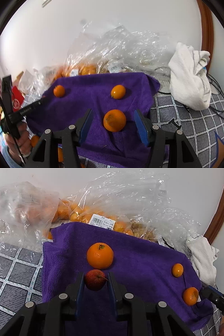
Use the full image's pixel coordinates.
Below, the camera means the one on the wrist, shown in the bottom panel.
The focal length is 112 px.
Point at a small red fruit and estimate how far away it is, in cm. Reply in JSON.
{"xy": [95, 279], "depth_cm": 11.1}
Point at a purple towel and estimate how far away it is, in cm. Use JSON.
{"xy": [143, 265], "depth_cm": 21.5}
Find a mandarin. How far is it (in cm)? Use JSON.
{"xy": [100, 255], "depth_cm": 16.1}
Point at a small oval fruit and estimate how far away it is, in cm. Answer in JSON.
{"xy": [177, 270], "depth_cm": 20.5}
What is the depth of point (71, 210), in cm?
26.4
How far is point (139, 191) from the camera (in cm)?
28.5
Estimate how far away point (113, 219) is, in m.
0.272
